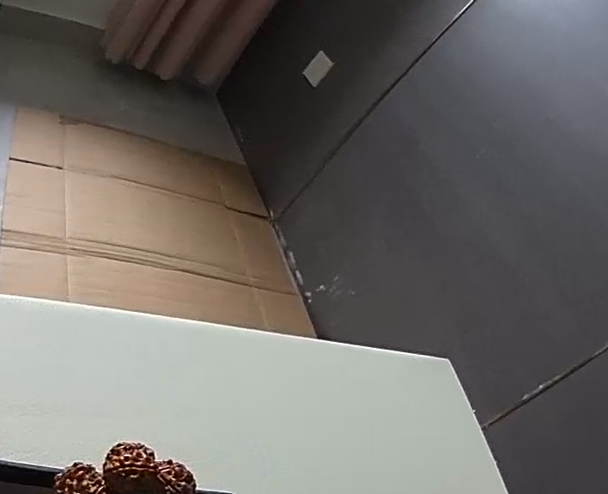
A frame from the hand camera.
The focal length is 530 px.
Please report the distance between the lens and the spot at (116, 118). (Unit: m) A rough figure will do. 1.38 m
hey which is further back, the spot at (549, 67) or the spot at (100, 360) the spot at (549, 67)
Which has more distance from the camera: the spot at (457, 62) or the spot at (259, 91)? the spot at (259, 91)
